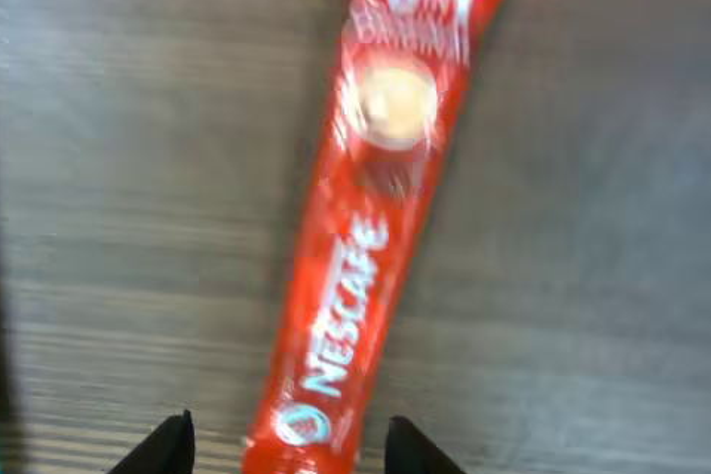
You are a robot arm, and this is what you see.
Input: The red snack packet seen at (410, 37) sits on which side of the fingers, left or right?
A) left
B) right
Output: B)
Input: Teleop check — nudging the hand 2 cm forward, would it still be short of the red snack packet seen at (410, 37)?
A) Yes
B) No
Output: A)
